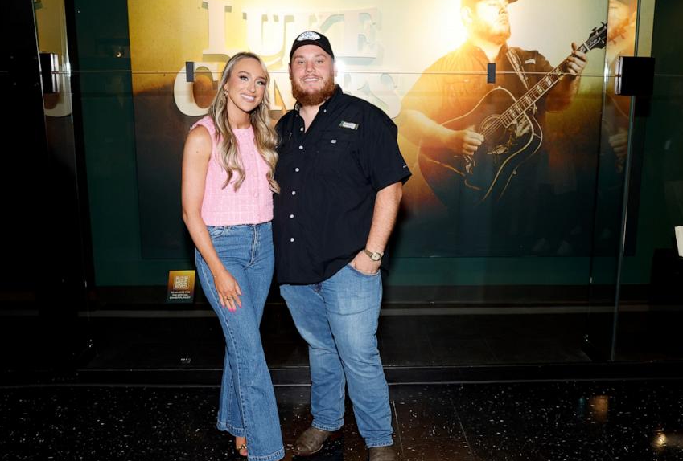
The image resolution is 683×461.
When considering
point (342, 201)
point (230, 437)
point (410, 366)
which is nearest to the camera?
point (342, 201)

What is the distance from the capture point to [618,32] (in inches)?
118

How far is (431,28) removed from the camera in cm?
364

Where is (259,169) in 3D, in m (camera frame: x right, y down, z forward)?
(-0.30, -0.23, 2.20)

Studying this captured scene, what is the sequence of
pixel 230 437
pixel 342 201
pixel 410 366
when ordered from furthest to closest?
pixel 410 366
pixel 230 437
pixel 342 201

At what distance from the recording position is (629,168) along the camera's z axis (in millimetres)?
3057

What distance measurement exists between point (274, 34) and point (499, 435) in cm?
255

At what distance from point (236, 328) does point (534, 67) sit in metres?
2.56

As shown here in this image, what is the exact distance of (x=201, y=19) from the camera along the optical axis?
3.48 m

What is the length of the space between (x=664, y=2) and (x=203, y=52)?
2487 mm

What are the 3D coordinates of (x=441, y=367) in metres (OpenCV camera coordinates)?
(0.53, 0.73, 3.11)

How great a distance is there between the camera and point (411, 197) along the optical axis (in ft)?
12.4

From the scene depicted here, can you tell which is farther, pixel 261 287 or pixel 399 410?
pixel 399 410

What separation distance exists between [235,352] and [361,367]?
0.49 meters

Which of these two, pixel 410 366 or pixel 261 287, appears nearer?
pixel 261 287

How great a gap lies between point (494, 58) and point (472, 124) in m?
0.46

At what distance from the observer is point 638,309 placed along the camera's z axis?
11.0 ft

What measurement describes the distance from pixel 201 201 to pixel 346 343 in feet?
2.50

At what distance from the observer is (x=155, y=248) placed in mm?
3560

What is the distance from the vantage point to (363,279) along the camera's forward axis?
222 cm

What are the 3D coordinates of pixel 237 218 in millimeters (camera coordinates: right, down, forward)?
(-378, -45, 2159)

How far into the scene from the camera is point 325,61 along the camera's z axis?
2.18 m

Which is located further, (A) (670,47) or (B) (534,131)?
(B) (534,131)
